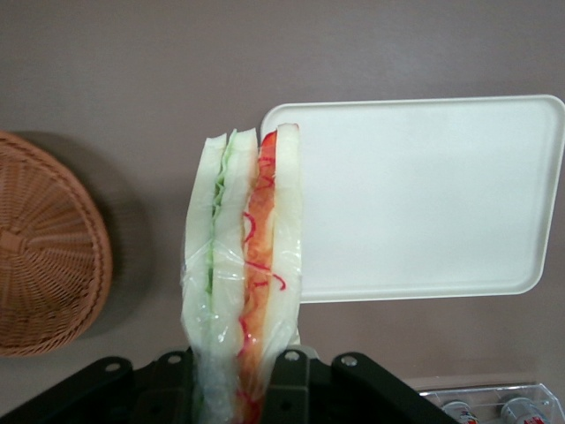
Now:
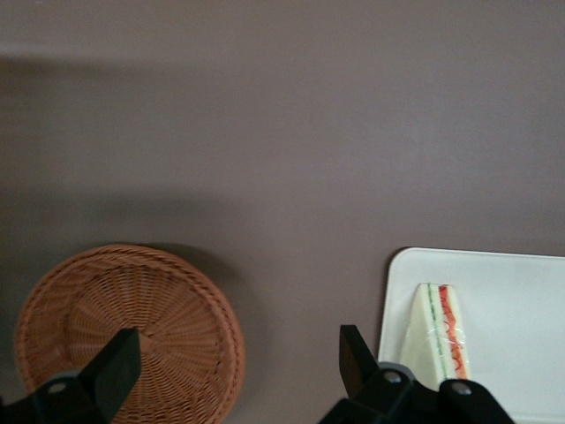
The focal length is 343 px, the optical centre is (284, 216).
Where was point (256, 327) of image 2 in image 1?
[132, 215]
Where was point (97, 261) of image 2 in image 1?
out of view
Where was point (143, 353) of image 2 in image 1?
[12, 252]
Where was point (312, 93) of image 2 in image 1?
out of view
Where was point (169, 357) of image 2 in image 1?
[43, 254]
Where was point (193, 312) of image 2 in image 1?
[57, 202]
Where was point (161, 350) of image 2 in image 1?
[32, 247]
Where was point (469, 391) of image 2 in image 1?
on the gripper
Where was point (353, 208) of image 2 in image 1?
[212, 68]
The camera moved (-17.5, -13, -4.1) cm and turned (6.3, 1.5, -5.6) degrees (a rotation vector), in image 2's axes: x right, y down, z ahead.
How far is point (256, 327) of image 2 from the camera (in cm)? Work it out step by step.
In image 1: (132, 215)
Lens distortion: small
With the camera's turn undone = (132, 215) rotated by (-6.3, -1.5, 5.6) degrees = (120, 237)
Shift in x = 120 - 256 = -136 px
Pixels from centre = 120 - 284 = -164 px
Depth = (focal length * move right - pixels from centre * move ahead) / shift = (343 * (-17.5) - (-164) * (-4.1)) / (-136) = (-6002.5 - 672.4) / (-136) = -6674.9 / (-136) = 49.1 cm
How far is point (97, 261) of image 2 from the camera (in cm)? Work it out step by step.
In image 1: out of view, so can't triangulate
Depth by eye: about 43.6 cm
